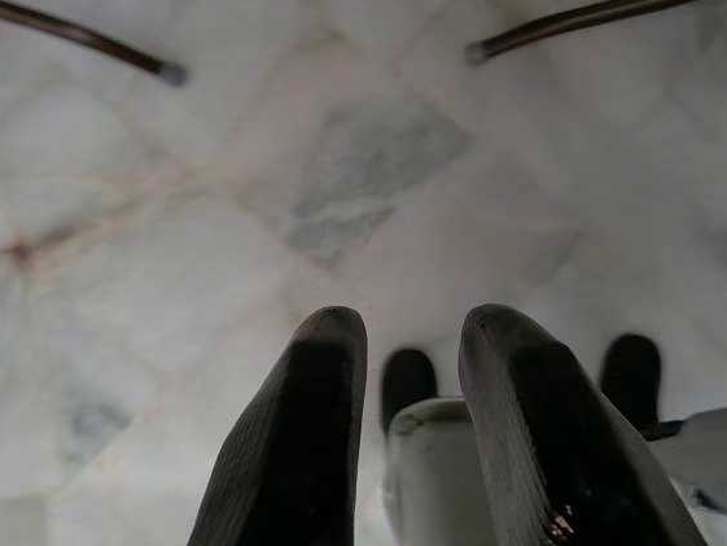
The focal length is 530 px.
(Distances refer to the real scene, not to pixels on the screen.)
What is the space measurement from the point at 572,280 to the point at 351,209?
0.28 m

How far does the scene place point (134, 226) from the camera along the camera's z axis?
663 mm

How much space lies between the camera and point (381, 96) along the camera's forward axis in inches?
25.66

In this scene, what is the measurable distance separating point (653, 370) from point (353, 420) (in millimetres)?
648

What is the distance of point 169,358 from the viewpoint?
2.128 ft

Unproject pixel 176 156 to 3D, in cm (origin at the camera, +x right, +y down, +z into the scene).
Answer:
(-23.2, -14.5, 66.5)

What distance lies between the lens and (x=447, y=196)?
2.102 feet

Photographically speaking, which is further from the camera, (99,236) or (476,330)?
(99,236)

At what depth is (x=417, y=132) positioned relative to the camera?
647 millimetres

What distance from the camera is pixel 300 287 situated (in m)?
0.65

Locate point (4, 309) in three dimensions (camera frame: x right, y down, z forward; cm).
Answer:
(-44.9, 4.6, 66.5)

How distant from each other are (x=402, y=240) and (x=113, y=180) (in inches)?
14.61

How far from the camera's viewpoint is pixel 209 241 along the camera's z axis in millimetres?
655

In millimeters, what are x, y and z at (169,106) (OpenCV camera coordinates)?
(-245, -209, 673)

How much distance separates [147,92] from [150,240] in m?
0.19

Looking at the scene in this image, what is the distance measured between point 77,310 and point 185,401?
17.8cm

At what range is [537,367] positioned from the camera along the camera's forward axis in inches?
2.67

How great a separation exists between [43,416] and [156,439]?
145 millimetres

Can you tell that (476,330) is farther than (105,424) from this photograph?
No

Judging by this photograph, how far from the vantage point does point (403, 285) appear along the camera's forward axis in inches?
25.09
